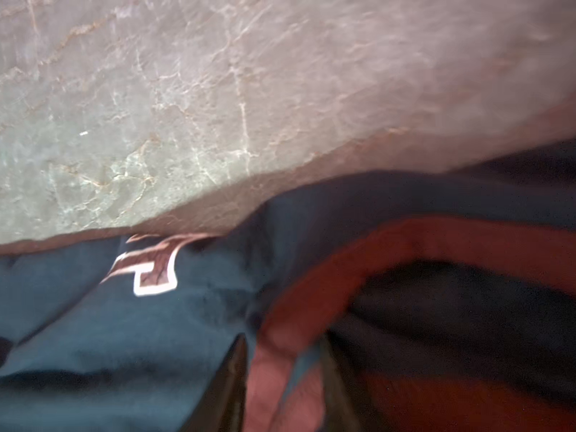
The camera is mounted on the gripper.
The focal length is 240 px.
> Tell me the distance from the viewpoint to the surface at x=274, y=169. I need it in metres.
It's roughly 0.113 metres from the lens.
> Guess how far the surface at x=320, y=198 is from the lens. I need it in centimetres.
About 10.1 centimetres.
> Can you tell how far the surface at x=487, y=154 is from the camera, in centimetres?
9.1 centimetres from the camera.
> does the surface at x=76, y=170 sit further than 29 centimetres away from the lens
no
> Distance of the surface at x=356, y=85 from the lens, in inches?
The surface at x=356, y=85 sits about 4.0 inches away.
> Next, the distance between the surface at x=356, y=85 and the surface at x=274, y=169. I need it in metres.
Roughly 0.048 metres in a straight line.
